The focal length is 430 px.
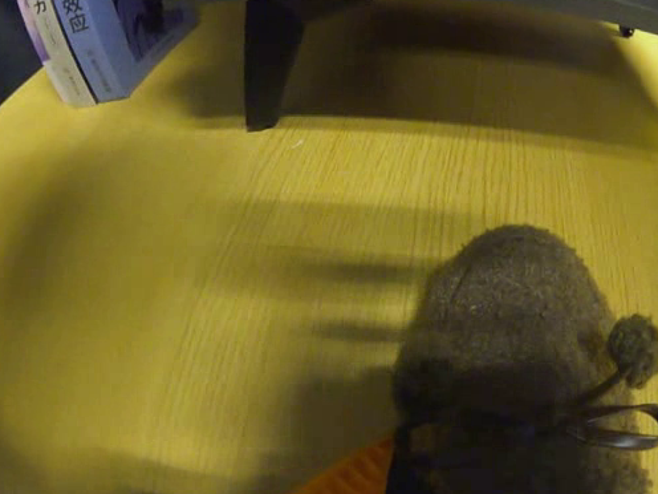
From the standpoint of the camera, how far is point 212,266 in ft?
0.707

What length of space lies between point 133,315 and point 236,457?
0.096 meters

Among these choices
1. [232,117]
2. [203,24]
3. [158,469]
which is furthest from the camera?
[203,24]

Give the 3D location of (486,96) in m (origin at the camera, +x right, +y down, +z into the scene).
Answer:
(0.103, -0.122, 0.271)

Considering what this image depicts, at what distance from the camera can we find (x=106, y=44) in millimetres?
285

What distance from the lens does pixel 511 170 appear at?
0.749 ft

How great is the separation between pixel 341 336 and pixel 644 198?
196 millimetres

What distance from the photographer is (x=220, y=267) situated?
215 millimetres

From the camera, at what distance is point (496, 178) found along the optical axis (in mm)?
225

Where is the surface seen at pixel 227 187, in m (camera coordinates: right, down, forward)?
(-0.060, -0.038, 0.245)

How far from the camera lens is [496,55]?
0.304m

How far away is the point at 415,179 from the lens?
0.231 metres

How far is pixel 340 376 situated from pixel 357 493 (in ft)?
0.265

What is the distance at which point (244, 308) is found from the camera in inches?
7.87

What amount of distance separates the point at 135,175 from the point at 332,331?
17.9cm

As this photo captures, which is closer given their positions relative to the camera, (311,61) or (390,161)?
(390,161)

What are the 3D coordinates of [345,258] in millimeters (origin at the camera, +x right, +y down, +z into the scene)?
(8, 6, 208)

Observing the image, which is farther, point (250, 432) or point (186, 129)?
point (186, 129)

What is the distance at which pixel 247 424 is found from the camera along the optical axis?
168mm

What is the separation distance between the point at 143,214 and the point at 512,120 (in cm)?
23.9

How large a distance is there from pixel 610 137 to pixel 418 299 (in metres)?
0.190

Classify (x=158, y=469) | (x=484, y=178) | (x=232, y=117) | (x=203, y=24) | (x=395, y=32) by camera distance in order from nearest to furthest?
(x=158, y=469) < (x=484, y=178) < (x=232, y=117) < (x=395, y=32) < (x=203, y=24)

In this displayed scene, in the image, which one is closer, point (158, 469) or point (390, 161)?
point (158, 469)
